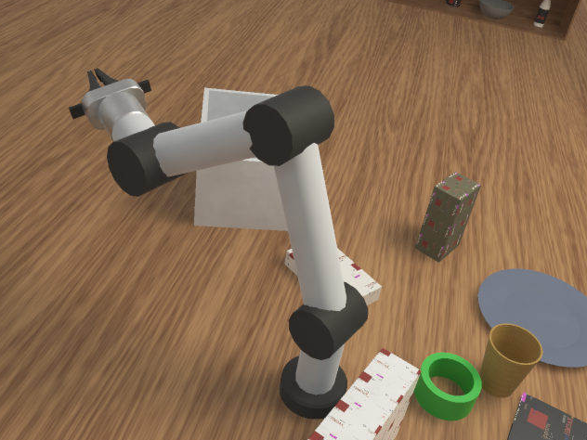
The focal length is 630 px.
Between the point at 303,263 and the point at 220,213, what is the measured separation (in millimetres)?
484

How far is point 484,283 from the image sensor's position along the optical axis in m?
1.271

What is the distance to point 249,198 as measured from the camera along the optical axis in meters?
1.288

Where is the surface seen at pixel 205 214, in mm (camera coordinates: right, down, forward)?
(-181, -11, 1307)

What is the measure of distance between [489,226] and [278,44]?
3.525 feet

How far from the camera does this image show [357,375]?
1.062 m

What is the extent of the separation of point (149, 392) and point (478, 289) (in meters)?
0.682

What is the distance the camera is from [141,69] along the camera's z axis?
73.55 inches

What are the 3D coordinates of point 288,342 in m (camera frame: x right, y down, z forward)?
(-0.009, 0.213, 1.102)

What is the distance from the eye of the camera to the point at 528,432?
3.284 ft

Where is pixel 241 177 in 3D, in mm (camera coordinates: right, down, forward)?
(-103, -85, 1256)

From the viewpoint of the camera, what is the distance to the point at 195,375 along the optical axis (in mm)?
1022

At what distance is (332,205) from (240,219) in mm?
238

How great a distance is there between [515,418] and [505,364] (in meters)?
0.096

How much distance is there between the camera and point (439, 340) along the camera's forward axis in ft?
3.774

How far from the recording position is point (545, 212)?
1.543 meters

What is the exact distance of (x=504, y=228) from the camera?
4.796 ft

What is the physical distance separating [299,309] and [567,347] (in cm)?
59.1
